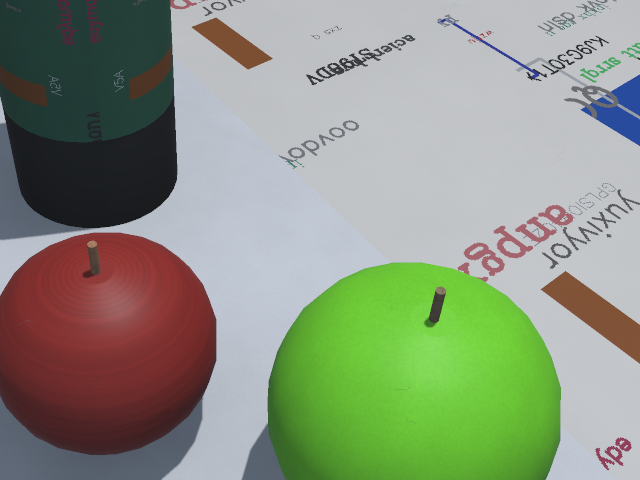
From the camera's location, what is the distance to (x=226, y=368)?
0.29 metres

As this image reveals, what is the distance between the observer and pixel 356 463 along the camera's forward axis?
0.21 metres

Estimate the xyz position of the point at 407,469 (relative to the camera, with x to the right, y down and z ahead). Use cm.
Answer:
(2.0, 5.2, 20.9)

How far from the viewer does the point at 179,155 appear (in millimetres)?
368

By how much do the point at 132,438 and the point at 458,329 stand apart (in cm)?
9.2

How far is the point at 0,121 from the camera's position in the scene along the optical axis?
0.37m

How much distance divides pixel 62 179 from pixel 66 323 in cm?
9.9

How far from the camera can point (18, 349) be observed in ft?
0.77

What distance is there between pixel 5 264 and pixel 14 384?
0.09 m

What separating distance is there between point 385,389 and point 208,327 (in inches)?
2.49

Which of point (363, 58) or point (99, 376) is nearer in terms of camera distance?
point (99, 376)

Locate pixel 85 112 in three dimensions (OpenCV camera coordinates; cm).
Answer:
(-7.6, -4.1, 29.9)

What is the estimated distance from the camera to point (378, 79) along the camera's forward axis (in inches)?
16.39

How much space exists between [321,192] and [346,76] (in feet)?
0.26

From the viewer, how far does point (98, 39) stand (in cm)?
28.2

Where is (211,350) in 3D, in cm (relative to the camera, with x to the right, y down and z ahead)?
(-3.0, 3.1, 25.6)

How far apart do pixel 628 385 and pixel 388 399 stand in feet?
0.41

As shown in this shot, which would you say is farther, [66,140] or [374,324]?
[66,140]

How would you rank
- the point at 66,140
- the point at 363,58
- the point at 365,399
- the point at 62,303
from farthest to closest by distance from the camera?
the point at 363,58 > the point at 66,140 > the point at 62,303 > the point at 365,399

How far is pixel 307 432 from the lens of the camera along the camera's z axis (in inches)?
8.66

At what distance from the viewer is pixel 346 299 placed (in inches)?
9.11

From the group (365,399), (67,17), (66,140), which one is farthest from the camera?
(66,140)
